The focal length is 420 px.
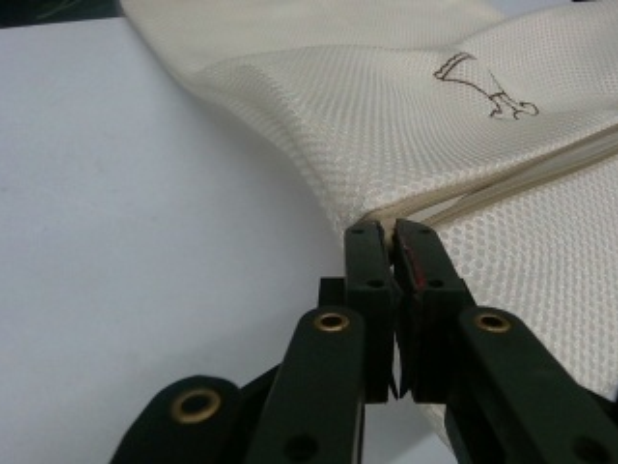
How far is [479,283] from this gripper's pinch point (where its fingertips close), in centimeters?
6.1

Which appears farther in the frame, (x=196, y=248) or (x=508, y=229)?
(x=196, y=248)

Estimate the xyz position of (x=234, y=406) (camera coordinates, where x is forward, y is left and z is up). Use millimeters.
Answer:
(59, 10, -24)

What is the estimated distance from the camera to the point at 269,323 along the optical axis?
206 mm

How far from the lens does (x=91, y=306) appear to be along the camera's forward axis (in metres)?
0.204

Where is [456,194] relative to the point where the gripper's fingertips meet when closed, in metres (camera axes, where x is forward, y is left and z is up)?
(0.060, -0.043, 0.023)

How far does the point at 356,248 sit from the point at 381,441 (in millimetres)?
117

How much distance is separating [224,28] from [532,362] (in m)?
0.397

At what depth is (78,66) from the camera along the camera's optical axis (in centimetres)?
32.3

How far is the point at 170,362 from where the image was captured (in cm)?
18.9

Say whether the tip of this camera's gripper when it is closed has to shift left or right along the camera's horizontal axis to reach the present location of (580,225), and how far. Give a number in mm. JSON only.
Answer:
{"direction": "right", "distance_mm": 104}

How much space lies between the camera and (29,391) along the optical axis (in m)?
0.178

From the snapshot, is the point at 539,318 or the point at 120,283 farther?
the point at 120,283

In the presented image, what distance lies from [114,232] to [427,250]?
0.189 meters

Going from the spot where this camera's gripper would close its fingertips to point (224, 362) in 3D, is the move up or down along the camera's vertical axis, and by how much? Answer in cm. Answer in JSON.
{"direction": "down", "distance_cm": 5.1}

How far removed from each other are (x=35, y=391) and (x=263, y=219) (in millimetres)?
130

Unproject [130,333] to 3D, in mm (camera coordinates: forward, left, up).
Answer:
(197, 80, -46)

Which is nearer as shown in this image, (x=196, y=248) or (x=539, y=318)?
(x=539, y=318)

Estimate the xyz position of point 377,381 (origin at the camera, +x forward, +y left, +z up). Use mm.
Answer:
(80, -13, -29)

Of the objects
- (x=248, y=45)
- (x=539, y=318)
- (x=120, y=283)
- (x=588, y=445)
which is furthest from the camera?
(x=248, y=45)

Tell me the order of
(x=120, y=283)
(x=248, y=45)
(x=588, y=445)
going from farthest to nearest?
1. (x=248, y=45)
2. (x=120, y=283)
3. (x=588, y=445)

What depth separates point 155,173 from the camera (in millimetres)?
262

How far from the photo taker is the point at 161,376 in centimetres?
18.5

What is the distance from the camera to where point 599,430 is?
0.154 feet

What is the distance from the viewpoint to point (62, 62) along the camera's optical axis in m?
0.325

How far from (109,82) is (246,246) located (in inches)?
7.04
